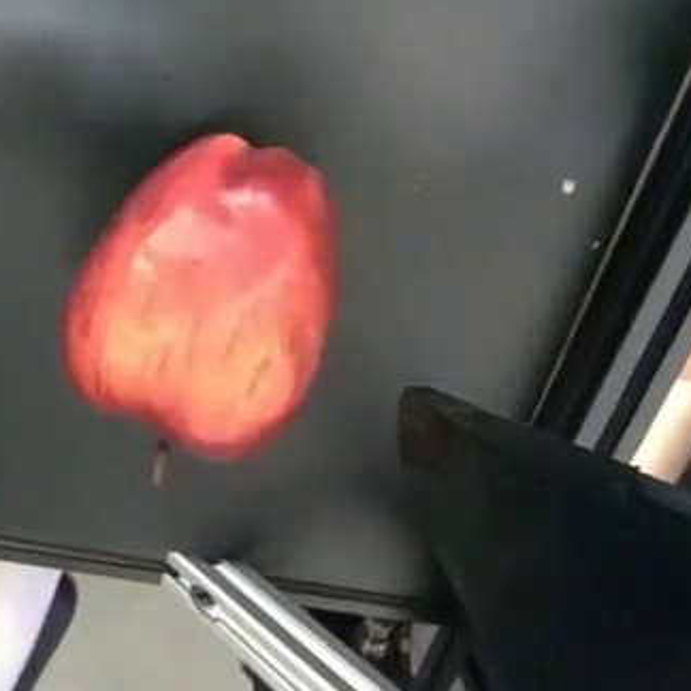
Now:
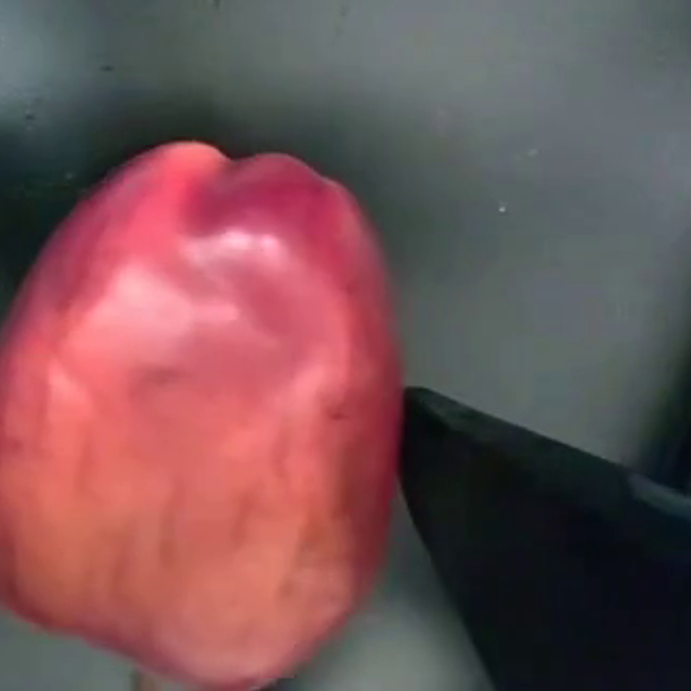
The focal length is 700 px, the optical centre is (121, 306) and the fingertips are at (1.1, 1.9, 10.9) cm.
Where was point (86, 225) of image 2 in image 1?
[161, 178]
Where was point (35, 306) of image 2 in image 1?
[126, 220]
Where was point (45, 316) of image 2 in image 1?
[132, 226]
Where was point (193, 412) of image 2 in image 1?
[212, 283]
